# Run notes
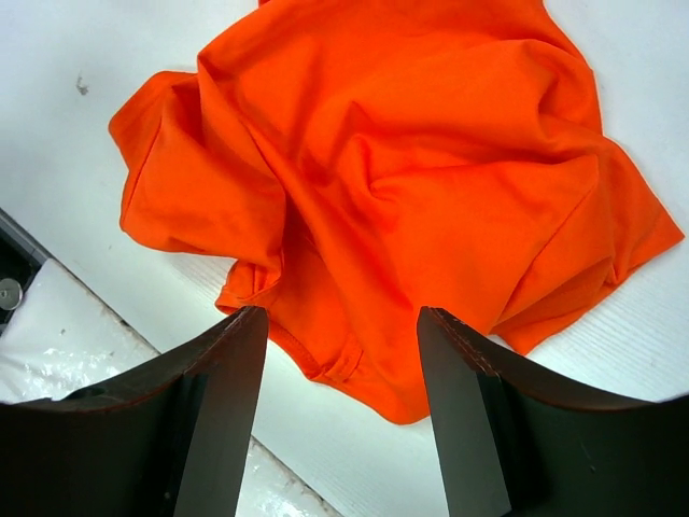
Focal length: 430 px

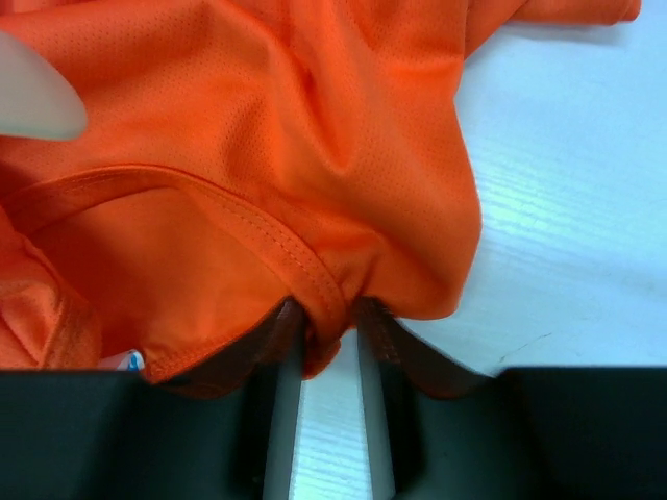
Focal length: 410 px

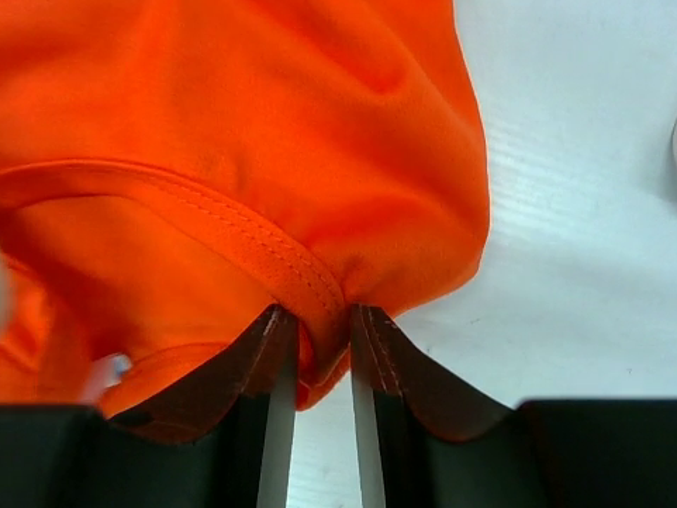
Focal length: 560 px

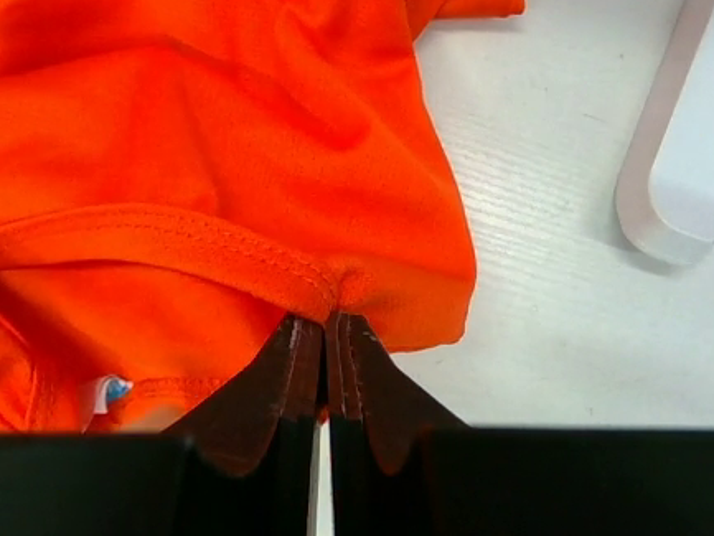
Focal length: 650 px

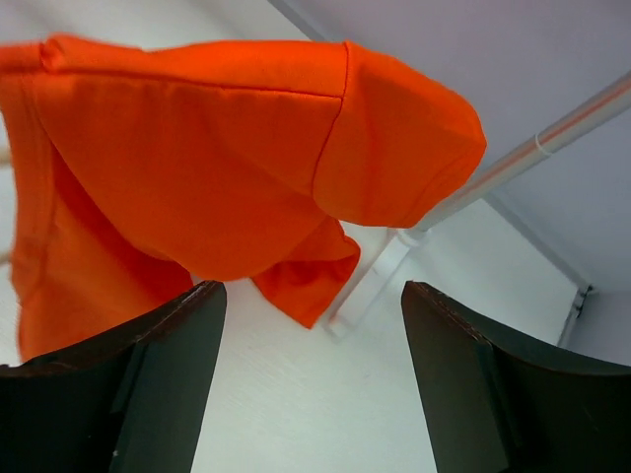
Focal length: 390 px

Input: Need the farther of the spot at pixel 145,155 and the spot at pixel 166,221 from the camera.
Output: The spot at pixel 166,221
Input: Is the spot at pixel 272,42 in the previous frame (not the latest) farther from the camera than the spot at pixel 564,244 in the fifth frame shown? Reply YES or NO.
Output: NO
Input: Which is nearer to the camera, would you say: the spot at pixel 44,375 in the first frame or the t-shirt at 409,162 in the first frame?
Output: The t-shirt at 409,162 in the first frame
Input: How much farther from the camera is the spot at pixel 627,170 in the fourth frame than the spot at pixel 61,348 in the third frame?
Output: 0.061 metres
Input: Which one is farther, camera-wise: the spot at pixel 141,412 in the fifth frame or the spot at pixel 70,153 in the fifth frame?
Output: The spot at pixel 70,153 in the fifth frame
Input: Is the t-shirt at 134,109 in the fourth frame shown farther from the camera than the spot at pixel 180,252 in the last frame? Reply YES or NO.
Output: NO
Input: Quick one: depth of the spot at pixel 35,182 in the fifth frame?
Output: Around 0.168 metres
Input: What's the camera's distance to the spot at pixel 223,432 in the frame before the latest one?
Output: Around 0.079 metres
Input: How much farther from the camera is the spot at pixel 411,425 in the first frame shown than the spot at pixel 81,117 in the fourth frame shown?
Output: 0.139 metres
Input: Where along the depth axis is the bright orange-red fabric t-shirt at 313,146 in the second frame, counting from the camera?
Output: Around 0.120 metres
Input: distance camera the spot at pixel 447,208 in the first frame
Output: Around 0.264 metres
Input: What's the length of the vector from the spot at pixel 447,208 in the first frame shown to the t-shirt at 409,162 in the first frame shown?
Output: Around 0.053 metres
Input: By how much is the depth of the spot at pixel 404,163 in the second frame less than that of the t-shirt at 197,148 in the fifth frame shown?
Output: 0.065 metres
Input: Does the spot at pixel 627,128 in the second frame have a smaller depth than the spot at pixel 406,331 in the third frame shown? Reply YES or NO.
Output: NO
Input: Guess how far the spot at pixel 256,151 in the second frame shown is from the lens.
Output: Around 0.132 metres
